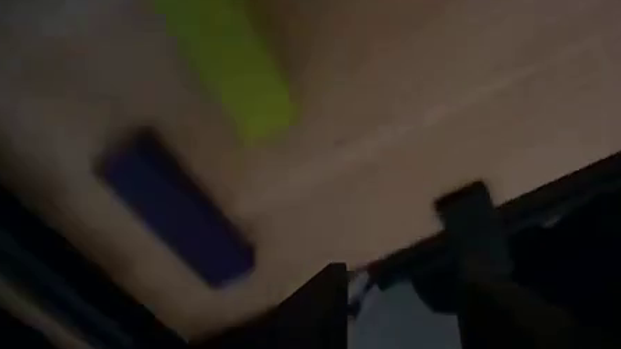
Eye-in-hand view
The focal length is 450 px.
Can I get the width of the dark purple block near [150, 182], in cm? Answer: 2.9 centimeters
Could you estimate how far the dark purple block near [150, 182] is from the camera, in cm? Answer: Around 19.6 centimeters.
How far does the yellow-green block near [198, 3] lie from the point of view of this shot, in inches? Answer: Approximately 6.2 inches.
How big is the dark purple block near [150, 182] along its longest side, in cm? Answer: Maybe 8.4 centimeters.
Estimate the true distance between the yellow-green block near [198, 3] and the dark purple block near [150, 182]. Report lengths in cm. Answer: roughly 8.0 centimeters
